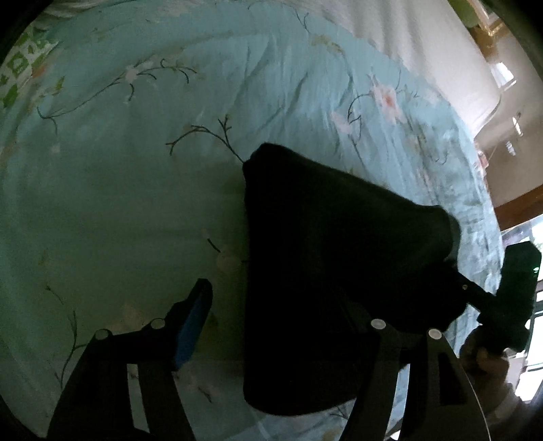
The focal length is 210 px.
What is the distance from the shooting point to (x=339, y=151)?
206 millimetres

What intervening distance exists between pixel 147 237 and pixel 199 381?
0.112 metres

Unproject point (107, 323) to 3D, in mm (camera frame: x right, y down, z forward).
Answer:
(-116, 70, 104)

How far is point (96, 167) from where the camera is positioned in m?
0.124

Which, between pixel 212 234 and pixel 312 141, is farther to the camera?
pixel 312 141

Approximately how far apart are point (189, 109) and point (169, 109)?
19 millimetres

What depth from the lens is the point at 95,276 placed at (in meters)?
0.110

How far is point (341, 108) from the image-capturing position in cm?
22.6

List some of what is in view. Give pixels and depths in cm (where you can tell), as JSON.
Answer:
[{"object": "teal floral bedsheet", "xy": [135, 169], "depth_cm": 13.6}, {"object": "black pants", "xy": [325, 257]}]

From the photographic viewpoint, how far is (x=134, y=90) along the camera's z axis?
144 mm

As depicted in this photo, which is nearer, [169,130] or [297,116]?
[169,130]

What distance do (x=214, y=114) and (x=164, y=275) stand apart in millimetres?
143

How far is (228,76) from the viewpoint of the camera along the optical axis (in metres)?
0.180

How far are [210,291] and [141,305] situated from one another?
5.5cm

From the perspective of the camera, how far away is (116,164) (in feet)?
0.430

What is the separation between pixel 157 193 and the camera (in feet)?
0.456

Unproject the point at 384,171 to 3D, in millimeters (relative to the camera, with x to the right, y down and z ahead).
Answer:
(142, -68, 224)

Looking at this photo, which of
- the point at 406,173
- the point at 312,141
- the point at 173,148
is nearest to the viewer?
the point at 173,148
